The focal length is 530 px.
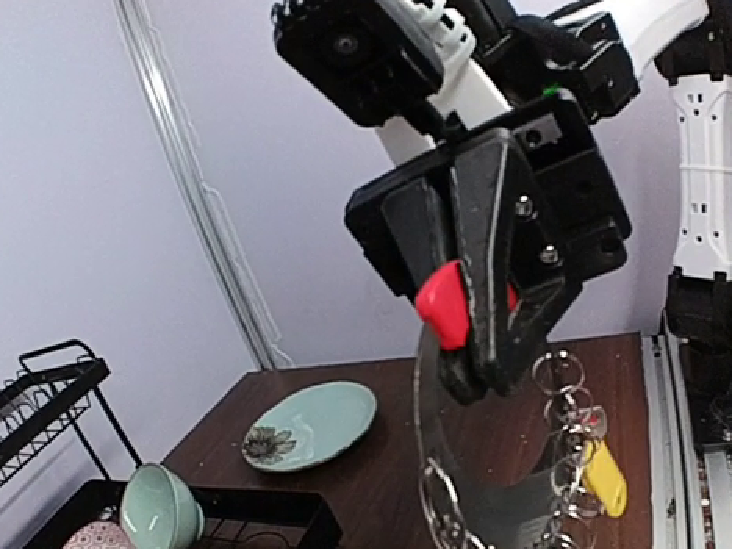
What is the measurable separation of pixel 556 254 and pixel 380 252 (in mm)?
67

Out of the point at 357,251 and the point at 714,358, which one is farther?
the point at 357,251

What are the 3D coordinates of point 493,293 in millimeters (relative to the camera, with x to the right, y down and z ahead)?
(34, 5, 137)

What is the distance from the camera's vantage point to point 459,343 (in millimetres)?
129

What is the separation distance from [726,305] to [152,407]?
2.609 feet

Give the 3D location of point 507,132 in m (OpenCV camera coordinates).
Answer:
(0.046, -0.048, 0.166)

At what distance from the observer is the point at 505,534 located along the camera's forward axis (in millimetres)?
119

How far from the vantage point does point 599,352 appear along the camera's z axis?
650mm

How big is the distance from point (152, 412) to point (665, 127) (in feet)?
2.797

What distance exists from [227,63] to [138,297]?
0.410 m

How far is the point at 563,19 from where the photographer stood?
298 millimetres

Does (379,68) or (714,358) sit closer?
(379,68)

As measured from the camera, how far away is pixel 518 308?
17.0cm

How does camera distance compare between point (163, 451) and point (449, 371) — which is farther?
point (163, 451)

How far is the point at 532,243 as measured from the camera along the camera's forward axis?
0.172 m

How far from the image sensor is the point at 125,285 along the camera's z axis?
0.781 m

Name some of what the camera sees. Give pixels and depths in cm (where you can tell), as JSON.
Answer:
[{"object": "keyring", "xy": [496, 505]}, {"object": "black tray", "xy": [277, 502], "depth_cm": 49.3}]

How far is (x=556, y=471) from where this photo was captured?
17.1cm
